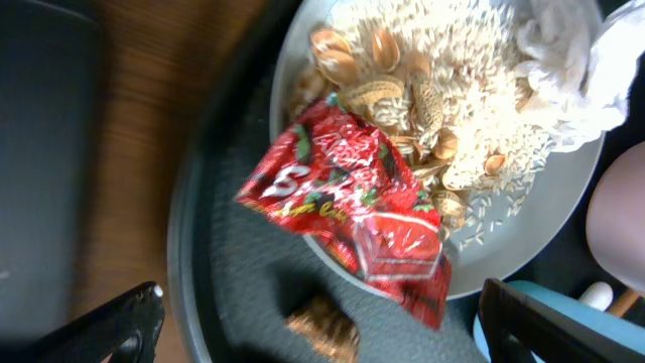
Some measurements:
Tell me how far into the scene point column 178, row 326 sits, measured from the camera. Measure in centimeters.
14.7
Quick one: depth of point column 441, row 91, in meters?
0.151
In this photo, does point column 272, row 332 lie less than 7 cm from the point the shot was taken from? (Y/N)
N.
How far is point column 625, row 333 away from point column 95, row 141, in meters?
0.259
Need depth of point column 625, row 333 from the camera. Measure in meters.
0.153
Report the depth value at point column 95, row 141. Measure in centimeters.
14.2
